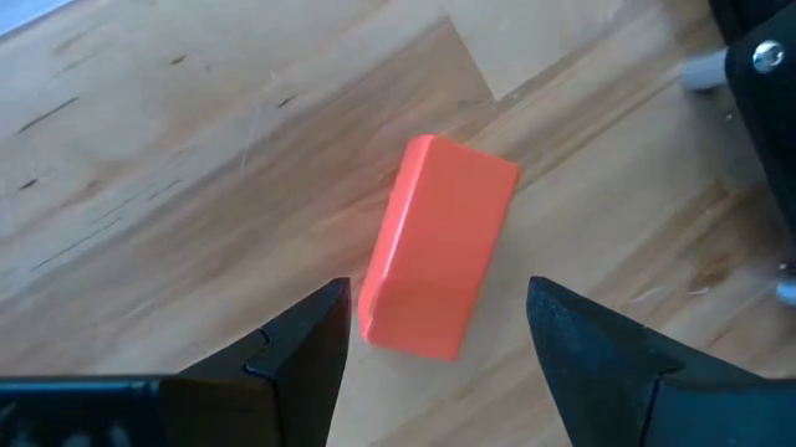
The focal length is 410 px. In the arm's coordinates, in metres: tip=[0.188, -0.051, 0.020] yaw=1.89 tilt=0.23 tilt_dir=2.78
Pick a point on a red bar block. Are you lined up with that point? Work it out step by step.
Red bar block: pixel (454, 181)
Spot straight below the gripper: (436, 281)
Error right in the picture ~ 0.005 m
Error up in the picture ~ 0.030 m
Picture right, in the arm's axes = (cos(yaw), sin(yaw)) = (cos(1.89), sin(1.89)) = (-0.314, 0.949)
Picture up, in the arm's axes = (-sin(yaw), cos(yaw)) = (-0.949, -0.314)
Move = error right * picture right + error up * picture up = 0.005 * (-0.314, 0.949) + 0.030 * (-0.949, -0.314) = (-0.030, -0.005) m
Goal = tip + move = (0.188, -0.051) + (-0.030, -0.005) = (0.158, -0.056) m
Distance to move = sqrt((-0.030)**2 + (-0.005)**2) = 0.030 m
Lined up (within 0.02 m)? 0.030 >= 0.02, so no
